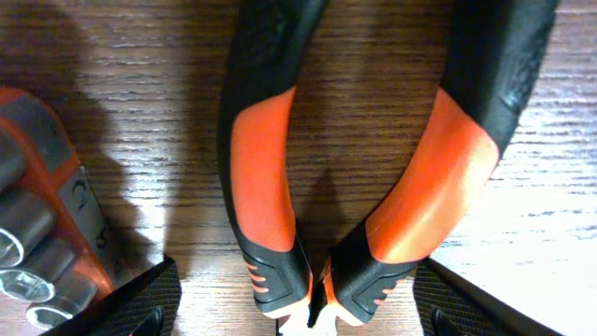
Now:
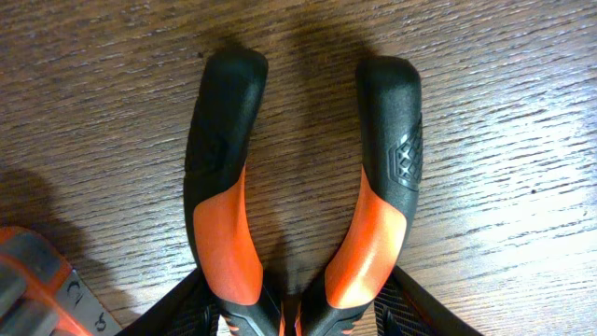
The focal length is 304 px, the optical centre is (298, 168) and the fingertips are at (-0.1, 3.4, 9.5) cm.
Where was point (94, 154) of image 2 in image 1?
[161, 9]
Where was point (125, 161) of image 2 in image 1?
[198, 31]
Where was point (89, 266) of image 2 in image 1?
[102, 166]
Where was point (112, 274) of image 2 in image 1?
[129, 183]
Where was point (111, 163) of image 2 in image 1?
[179, 29]
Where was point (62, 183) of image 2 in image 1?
[101, 41]
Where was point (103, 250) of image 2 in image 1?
[127, 149]
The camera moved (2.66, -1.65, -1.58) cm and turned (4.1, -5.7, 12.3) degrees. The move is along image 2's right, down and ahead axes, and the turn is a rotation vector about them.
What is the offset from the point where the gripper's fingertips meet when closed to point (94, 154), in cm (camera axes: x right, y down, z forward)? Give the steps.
Match in image 1: (161, 9)
Lens distortion: small
Without the rotation = (161, 9) rotated by (-4.1, 5.7, -12.3) degrees = (173, 69)
Parallax in y = 69 - 154 = -85 px
Pixels from centre = 69 - 168 = -99 px
Depth = (focal length * move down - pixels from centre * move ahead) / parallax = (304 * (-1.65) - (-99) * (-1.58)) / (-85) = (-501.6 - 156.42) / (-85) = -658.02 / (-85) = 7.7 cm
Right of the camera = (x - centre x) * depth / focal length = (94 - 298) * 7.7 / 304 = -5.2 cm
Down from the camera = (y - centre y) * depth / focal length = (154 - 168) * 7.7 / 304 = -0.4 cm
From the fingertips = (right, down, depth) - fingertips = (-5.2, -0.4, 7.7) - (-0.1, 3.4, 9.5) = (-5.1, -3.8, -1.8) cm
Between the fingers? no
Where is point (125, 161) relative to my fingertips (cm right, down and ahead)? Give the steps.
Match in image 1: (198, 31)
Lens distortion: small
Without the rotation = (198, 31) rotated by (-4.1, 5.7, -12.3) degrees = (210, 80)
Parallax in x = 210 - 125 = 85 px
Pixels from centre = 210 - 298 = -88 px
Depth = (focal length * move right - pixels from centre * move ahead) / parallax = (304 * 2.66 - (-88) * (-1.58)) / 85 = (808.64 - 139.04) / 85 = 669.6 / 85 = 7.9 cm
Right of the camera = (x - centre x) * depth / focal length = (125 - 298) * 7.9 / 304 = -4.5 cm
Down from the camera = (y - centre y) * depth / focal length = (161 - 168) * 7.9 / 304 = -0.2 cm
From the fingertips = (right, down, depth) - fingertips = (-4.5, -0.2, 7.9) - (-0.1, 3.4, 9.5) = (-4.4, -3.6, -1.6) cm
Between the fingers? no
